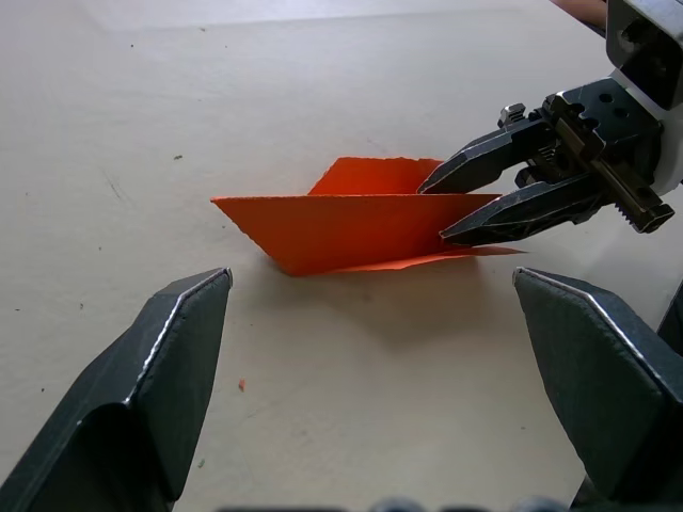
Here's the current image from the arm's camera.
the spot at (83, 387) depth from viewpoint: 6.1 centimetres
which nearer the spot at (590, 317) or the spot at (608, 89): the spot at (590, 317)
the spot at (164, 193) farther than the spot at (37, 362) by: 5.4 centimetres
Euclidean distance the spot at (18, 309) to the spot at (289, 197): 10.0 centimetres
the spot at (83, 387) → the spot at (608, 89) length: 22.5 centimetres
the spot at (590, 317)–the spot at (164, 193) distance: 17.4 centimetres
